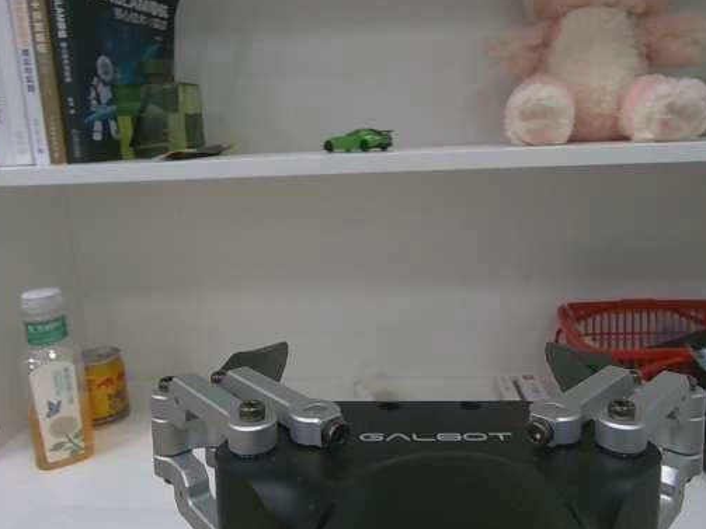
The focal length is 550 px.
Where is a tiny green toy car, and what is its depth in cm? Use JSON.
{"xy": [357, 138], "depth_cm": 59.4}
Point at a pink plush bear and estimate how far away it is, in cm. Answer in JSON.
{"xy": [597, 38], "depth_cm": 61.0}
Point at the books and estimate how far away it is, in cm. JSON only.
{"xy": [44, 42], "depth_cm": 59.1}
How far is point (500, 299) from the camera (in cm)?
79.8
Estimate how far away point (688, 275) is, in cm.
77.5
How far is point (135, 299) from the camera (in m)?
0.837
